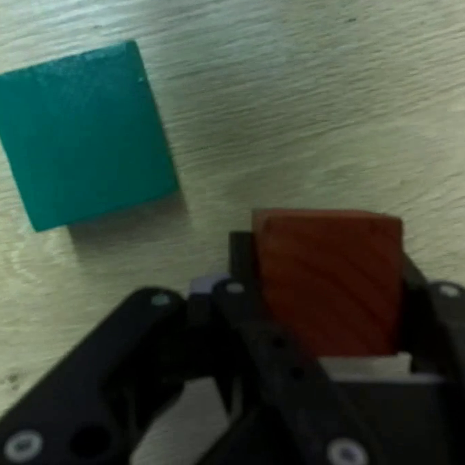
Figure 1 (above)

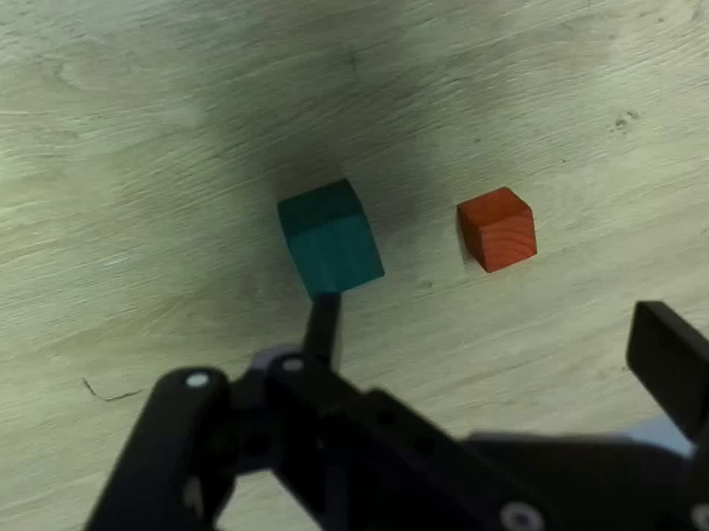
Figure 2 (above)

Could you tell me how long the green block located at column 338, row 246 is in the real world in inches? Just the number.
2.7

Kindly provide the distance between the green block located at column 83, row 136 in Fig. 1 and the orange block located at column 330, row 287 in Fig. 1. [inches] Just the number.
3.4

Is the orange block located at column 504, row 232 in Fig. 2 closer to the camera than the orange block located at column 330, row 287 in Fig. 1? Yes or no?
No

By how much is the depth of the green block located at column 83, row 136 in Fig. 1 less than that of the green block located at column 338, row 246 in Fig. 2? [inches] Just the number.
6.3

